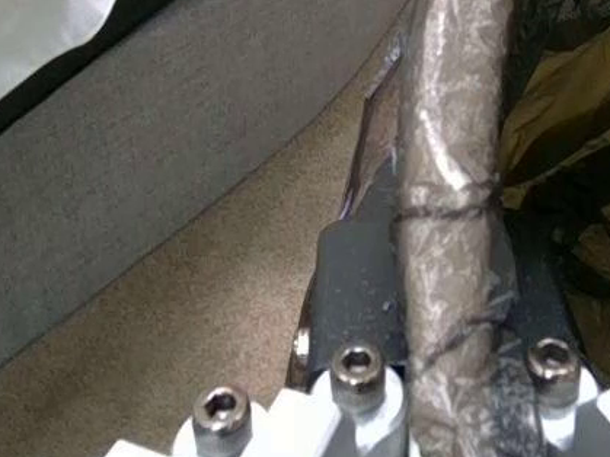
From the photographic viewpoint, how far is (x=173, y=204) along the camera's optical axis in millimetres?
690

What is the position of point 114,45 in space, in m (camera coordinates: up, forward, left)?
(0.112, 0.584, 0.154)

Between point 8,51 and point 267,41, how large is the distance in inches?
13.28

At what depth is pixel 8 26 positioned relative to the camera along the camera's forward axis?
0.394m

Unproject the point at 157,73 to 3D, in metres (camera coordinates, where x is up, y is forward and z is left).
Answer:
(0.101, 0.619, 0.126)

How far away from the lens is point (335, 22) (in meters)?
0.781

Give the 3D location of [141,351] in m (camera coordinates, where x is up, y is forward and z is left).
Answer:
(-0.078, 0.631, 0.138)

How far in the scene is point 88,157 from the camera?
59.8 cm

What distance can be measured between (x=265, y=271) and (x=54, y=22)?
12.72 inches

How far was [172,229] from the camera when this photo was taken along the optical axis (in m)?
0.700

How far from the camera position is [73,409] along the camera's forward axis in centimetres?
59.8

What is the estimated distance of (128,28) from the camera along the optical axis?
58.7 cm

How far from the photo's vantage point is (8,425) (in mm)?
592

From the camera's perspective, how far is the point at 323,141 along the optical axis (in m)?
0.788
